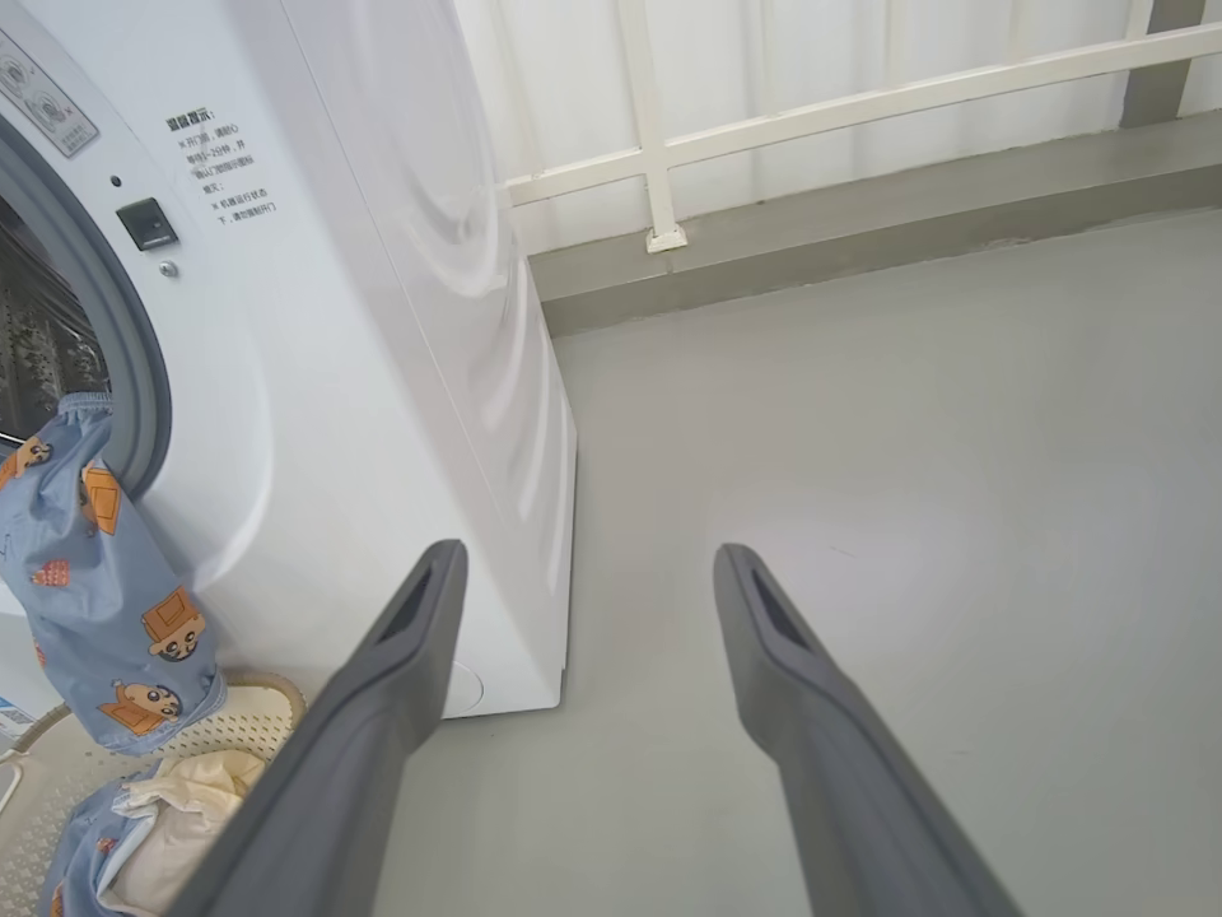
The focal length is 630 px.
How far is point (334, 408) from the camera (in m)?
0.341
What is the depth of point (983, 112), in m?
1.065
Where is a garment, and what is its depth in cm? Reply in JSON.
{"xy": [121, 628], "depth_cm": 39.4}
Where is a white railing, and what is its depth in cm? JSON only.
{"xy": [760, 131], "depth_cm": 101.3}
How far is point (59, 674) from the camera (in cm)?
41.6
